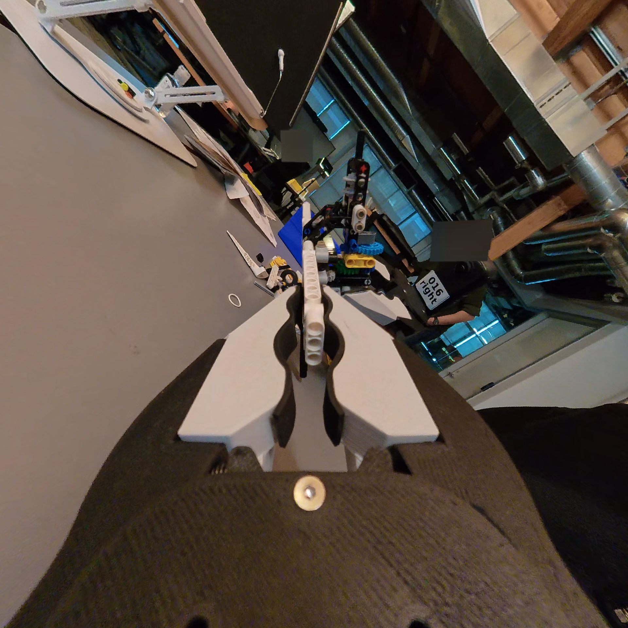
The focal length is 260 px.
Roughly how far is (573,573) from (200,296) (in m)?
0.365

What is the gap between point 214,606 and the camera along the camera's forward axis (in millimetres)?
38

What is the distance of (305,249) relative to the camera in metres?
0.170

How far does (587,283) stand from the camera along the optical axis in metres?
3.169

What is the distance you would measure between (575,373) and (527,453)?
333.5cm

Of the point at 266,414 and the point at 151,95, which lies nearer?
the point at 266,414

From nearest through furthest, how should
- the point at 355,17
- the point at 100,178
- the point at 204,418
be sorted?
the point at 204,418 < the point at 100,178 < the point at 355,17

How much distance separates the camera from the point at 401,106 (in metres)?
4.359

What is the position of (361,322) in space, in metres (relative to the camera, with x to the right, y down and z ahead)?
(0.019, 0.003, 0.104)

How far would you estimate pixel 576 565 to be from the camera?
0.201 m

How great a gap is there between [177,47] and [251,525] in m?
2.792

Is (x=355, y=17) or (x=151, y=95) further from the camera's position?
(x=355, y=17)

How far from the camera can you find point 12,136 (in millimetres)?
169

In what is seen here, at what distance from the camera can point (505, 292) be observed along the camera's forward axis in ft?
16.317

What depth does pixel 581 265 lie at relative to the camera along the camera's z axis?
2.874 metres

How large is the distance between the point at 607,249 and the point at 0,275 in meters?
3.343

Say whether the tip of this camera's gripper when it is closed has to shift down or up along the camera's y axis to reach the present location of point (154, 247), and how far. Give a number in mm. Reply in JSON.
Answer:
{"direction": "up", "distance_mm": 41}

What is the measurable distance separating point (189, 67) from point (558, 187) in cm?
373.0

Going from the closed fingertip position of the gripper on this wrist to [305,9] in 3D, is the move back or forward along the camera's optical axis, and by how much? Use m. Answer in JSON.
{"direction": "forward", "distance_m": 0.249}

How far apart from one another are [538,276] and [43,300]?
4480 millimetres

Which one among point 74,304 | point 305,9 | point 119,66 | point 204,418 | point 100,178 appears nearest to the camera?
point 204,418

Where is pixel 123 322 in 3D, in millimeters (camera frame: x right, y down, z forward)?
(-110, 5, 151)

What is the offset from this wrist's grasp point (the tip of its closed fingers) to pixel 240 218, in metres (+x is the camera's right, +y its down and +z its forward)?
(-0.138, -0.165, 0.341)

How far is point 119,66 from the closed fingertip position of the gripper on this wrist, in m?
0.611

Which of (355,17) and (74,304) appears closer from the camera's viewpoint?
(74,304)

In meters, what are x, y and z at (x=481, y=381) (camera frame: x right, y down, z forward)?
(2.110, 0.854, 3.316)

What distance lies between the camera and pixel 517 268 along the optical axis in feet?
11.977
